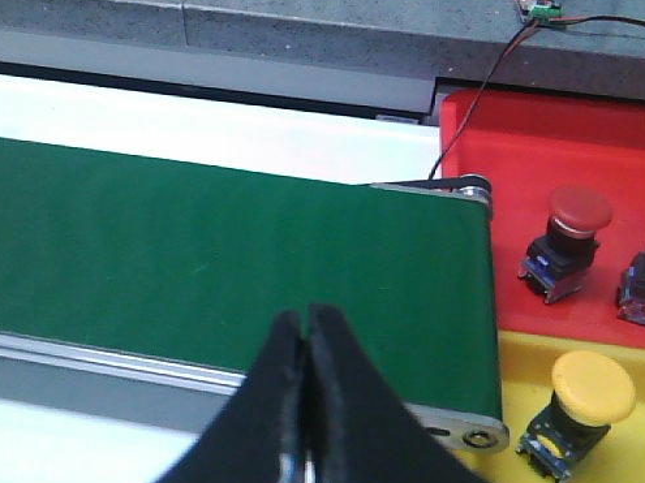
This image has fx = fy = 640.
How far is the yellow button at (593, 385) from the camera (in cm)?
29.1
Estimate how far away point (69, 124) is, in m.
0.578
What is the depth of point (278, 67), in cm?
58.1
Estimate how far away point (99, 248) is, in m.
0.374
